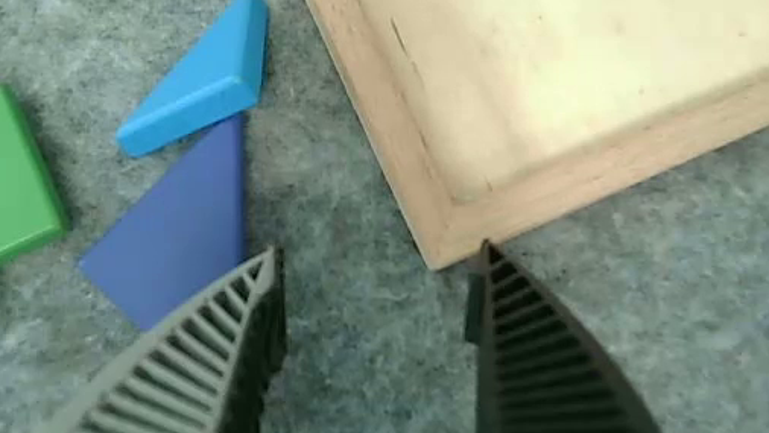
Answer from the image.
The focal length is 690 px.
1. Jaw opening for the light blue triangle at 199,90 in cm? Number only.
1.8
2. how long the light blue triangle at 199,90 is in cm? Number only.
3.9
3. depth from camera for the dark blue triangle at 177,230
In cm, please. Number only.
14.6
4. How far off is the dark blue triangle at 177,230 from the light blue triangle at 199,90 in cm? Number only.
3.0
